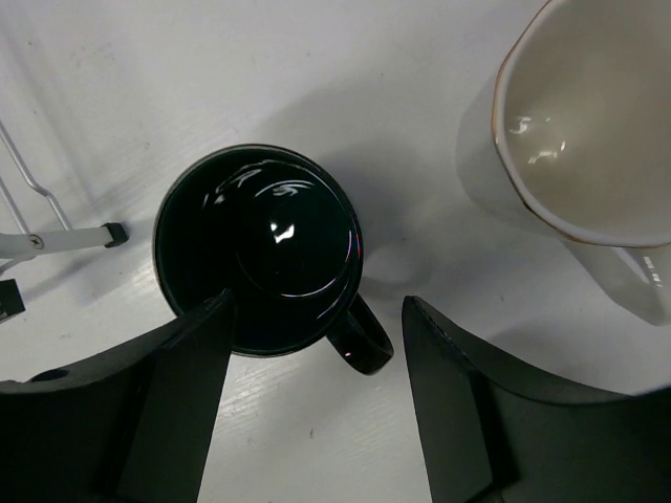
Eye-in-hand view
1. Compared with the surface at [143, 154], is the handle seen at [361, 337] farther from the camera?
no
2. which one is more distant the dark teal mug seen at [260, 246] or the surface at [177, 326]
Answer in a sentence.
The dark teal mug seen at [260, 246] sits farther back.
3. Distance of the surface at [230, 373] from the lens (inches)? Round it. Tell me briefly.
Maybe 10 in.
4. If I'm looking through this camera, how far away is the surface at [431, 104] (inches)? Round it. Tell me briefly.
9 in, roughly.
